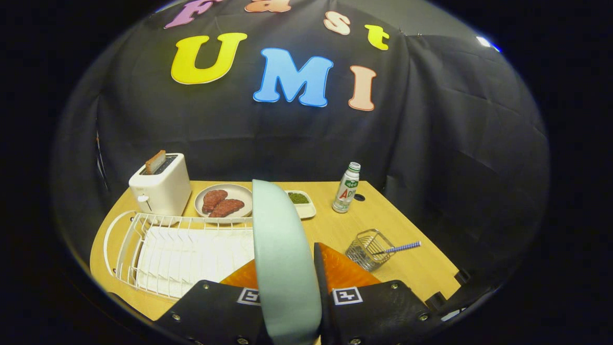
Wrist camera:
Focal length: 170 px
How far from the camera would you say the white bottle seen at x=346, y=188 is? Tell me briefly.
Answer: 51.5 cm from the camera.
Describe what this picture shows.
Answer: A gripper holds a pale green plate over a wooden table with a toaster, a white dish rack, dishes of food, a bottle and a wire basket, in front of a black curtain with colourful letters.
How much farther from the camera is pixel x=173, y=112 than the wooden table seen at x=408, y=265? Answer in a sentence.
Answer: I'd say 17.3 cm.
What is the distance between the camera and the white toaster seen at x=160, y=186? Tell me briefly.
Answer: Somewhere near 29.3 cm.
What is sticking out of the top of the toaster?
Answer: A slice of bread is sticking out of the top of the toaster.
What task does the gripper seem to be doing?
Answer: It seems to be handling a plate at the dish rack, perhaps putting it in or taking it out.
